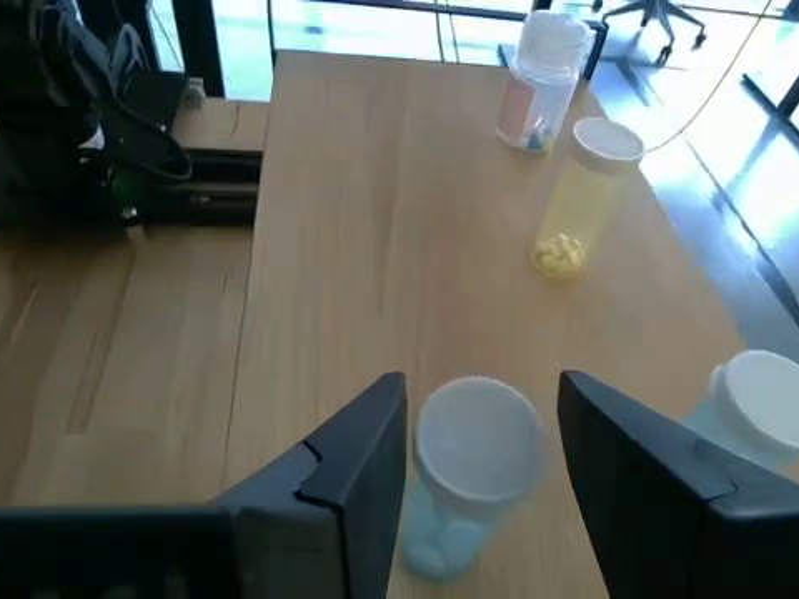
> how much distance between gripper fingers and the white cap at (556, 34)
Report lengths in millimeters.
190 mm
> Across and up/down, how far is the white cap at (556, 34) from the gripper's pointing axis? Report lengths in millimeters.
right by 40 mm; up by 82 mm
